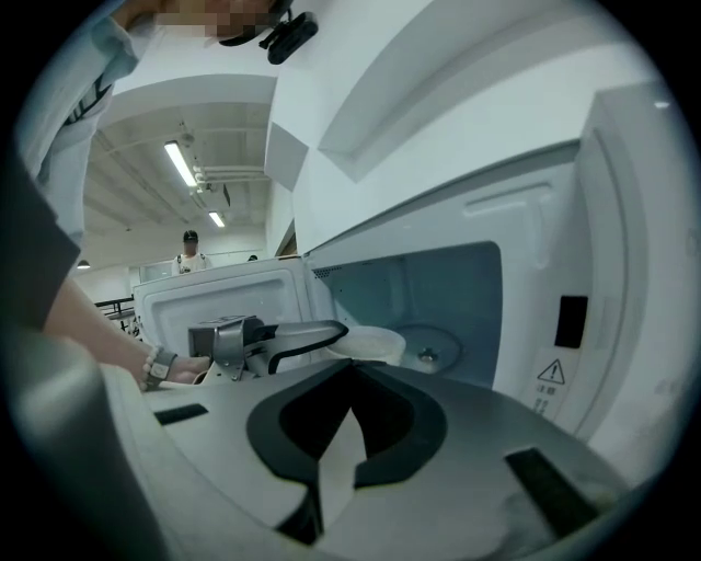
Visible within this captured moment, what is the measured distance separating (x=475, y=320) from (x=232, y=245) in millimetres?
5208

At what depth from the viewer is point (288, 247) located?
78.74 inches

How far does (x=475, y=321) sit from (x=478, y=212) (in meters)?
0.315

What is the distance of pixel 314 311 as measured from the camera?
0.972 feet

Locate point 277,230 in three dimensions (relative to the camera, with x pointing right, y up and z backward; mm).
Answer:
(-933, 589, -1946)

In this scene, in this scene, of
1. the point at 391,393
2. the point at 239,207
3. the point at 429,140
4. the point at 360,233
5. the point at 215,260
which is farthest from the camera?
the point at 215,260

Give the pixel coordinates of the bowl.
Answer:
(367, 342)

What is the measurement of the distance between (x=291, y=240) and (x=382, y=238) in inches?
72.27

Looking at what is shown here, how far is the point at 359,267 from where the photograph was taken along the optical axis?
34.4 cm

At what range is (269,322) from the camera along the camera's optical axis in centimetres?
27.6

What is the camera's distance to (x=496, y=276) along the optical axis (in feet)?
0.784

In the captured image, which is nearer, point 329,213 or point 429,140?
point 429,140

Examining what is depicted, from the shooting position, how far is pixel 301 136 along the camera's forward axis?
510mm

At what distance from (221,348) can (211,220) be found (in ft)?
17.142

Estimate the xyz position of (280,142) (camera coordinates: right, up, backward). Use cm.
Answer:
(-29.5, 56.1, -54.8)

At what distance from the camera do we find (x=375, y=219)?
0.124 m

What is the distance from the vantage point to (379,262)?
37.1cm

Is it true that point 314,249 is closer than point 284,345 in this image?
No
